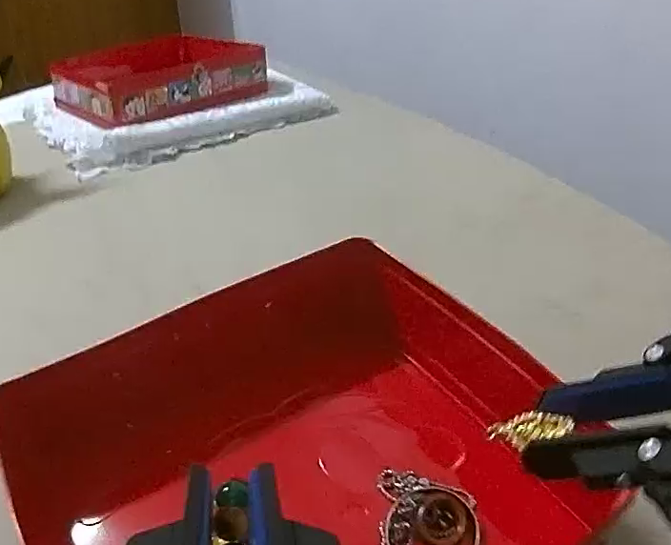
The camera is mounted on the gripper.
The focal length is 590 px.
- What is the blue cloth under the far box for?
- The cloth under the far box is white, not blue, and it seems to be just a mat for the box.
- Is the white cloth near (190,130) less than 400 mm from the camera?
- No.
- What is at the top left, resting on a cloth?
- It is an open red box with small pictures printed along its sides.
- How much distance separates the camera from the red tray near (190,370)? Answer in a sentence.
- It's about 334 mm away.
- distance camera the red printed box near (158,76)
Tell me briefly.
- Somewhere near 679 mm.
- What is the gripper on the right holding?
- It is holding a small, gold-coloured, beaded or chain-like piece.
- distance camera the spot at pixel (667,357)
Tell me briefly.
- Around 180 mm.
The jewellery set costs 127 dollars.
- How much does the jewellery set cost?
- The jewellery set costs 127 dollars.
